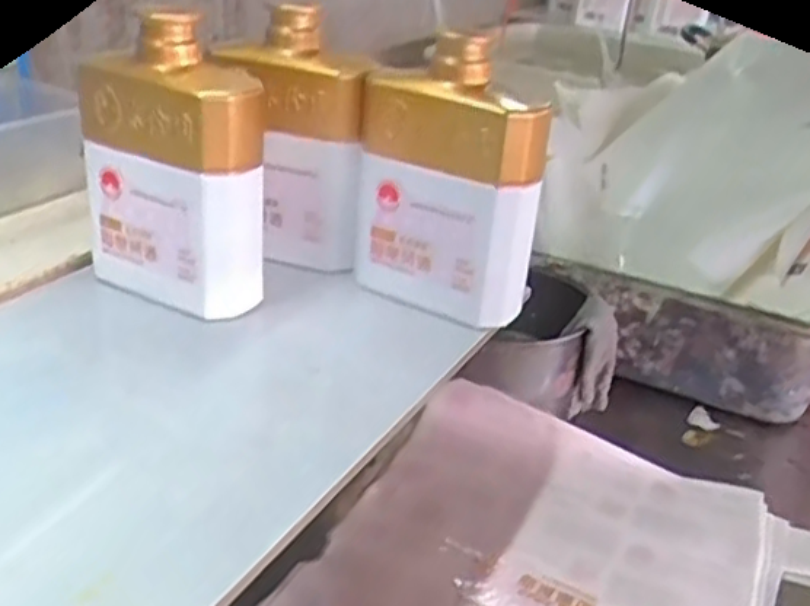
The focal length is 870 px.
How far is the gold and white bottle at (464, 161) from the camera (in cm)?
52.9
